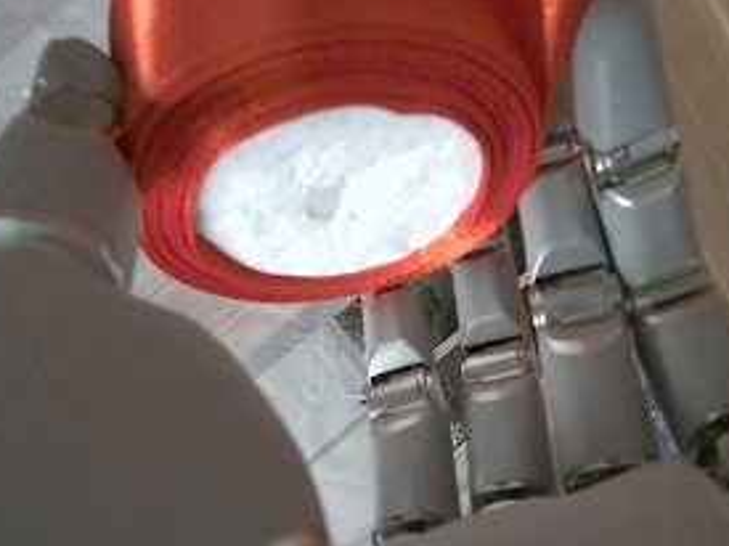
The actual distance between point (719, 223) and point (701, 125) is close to 4 in.
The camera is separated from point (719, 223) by 21 in.
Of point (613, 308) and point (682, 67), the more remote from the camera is point (682, 67).
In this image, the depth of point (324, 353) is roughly 21 in.
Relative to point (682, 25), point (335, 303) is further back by 4 in.
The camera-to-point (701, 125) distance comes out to 19 in.
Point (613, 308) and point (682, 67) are 17 in apart.
